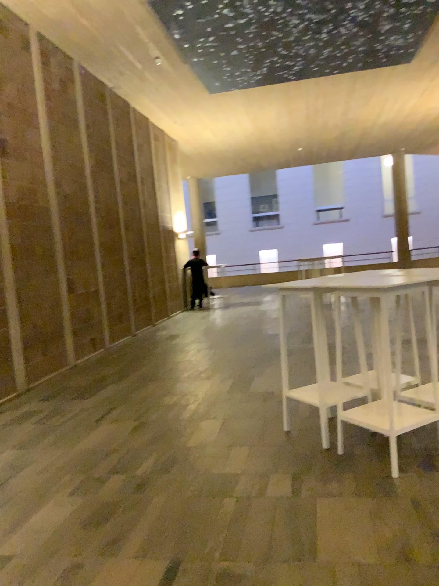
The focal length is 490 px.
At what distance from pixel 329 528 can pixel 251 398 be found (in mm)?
2319

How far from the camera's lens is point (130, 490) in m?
3.09

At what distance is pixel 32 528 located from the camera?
2.74 m

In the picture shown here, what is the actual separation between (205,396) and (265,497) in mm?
2156

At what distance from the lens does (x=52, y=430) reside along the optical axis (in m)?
4.38

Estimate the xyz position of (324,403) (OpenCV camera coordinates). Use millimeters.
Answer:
(765, 837, 3502)

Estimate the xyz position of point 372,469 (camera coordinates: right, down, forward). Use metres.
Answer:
(0.98, 1.16, 3.09)

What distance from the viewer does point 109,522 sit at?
273cm

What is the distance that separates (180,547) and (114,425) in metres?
2.06

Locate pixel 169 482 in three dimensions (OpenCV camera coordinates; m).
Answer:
(-0.32, 1.27, 3.14)

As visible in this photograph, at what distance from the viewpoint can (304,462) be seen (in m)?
3.28

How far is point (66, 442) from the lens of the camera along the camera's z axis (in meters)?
4.06

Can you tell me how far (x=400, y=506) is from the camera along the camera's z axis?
262 centimetres

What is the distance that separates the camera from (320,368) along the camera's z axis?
386 cm

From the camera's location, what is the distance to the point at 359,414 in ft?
10.9
